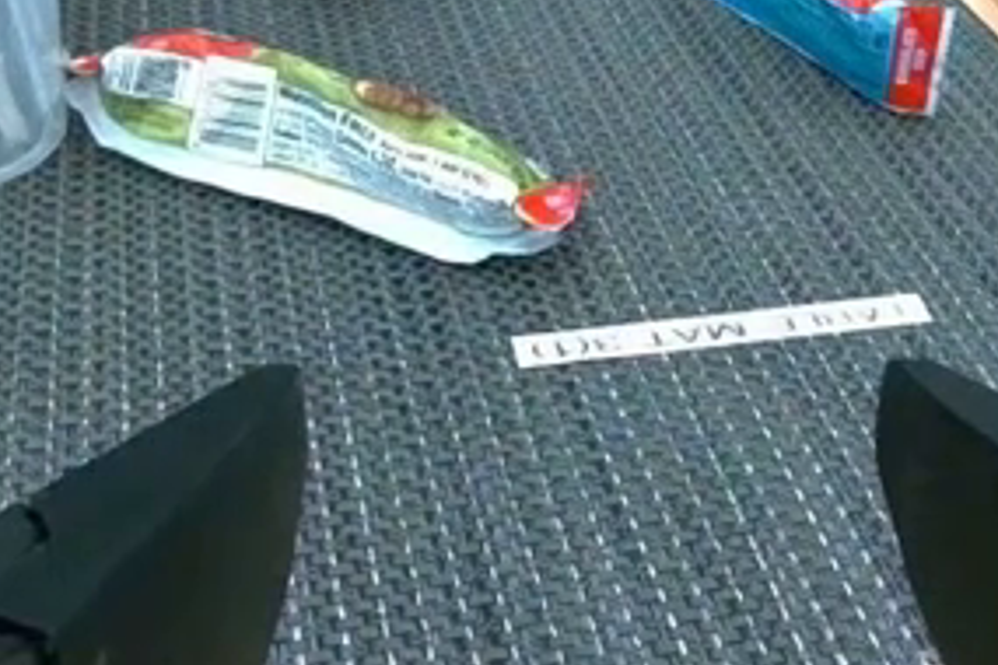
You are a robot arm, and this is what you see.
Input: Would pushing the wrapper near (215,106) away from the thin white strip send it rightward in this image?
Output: no
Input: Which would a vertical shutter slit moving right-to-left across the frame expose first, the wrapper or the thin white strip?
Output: the thin white strip
